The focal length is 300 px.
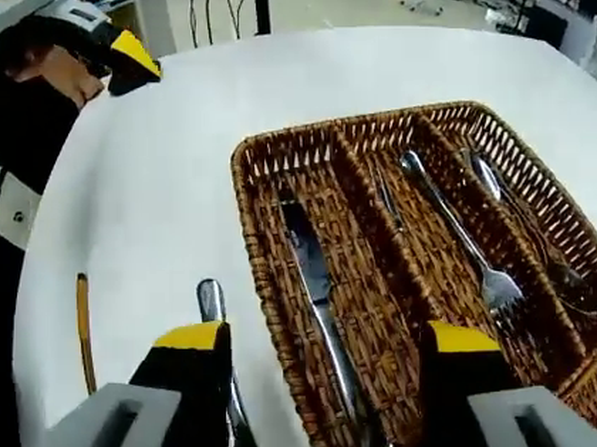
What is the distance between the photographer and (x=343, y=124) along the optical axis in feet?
0.771

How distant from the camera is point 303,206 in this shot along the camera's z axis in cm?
24.4

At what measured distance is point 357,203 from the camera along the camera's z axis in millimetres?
224

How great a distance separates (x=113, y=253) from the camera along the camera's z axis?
0.234m

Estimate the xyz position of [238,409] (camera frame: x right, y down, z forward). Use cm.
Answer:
(-4.1, 12.1, 16.5)

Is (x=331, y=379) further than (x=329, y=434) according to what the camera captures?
Yes

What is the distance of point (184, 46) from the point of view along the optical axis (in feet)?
7.408

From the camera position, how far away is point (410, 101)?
1.109ft

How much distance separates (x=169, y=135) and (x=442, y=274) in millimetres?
319

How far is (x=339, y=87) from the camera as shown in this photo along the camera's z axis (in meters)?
0.361

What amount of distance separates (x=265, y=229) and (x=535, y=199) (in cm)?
24.4

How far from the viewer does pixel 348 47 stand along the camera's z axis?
1.429 ft

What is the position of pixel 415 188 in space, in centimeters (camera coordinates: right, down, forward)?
(10.3, -3.0, 24.9)

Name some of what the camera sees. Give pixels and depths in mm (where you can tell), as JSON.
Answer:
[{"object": "knife", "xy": [327, 314], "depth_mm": 195}, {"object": "fork", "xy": [465, 232], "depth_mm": 213}, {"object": "brown wicker basket", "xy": [253, 222]}, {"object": "spoon", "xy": [488, 176]}]

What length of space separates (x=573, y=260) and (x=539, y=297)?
8.1cm

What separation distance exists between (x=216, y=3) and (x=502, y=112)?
4041 millimetres

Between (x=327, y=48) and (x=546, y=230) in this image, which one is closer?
(x=546, y=230)

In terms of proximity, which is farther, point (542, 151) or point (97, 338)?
point (542, 151)
